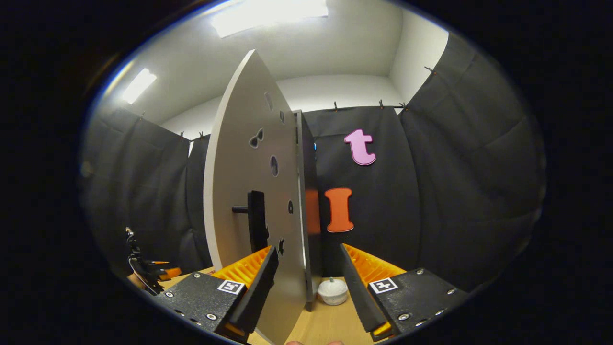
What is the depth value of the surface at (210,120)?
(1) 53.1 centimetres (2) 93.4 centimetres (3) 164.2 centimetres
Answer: 3
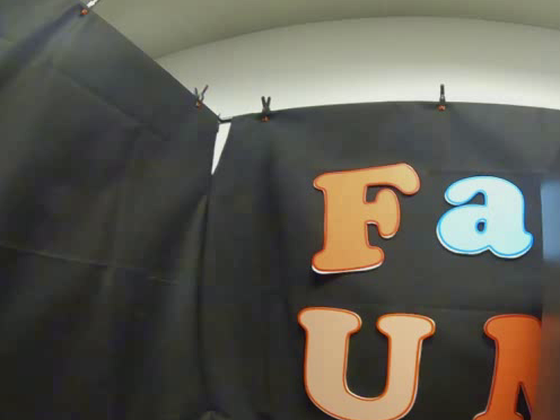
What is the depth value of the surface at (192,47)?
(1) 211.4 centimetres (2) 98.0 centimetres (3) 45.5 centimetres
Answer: 1
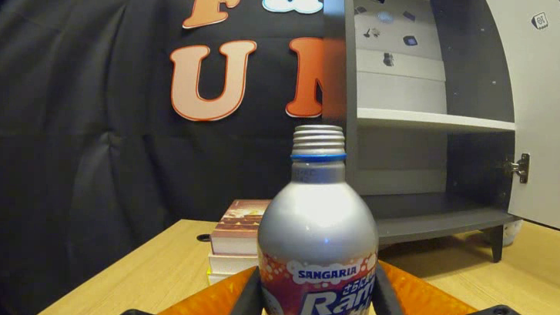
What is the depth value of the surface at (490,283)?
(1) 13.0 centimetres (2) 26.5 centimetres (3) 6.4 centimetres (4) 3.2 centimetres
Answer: 2
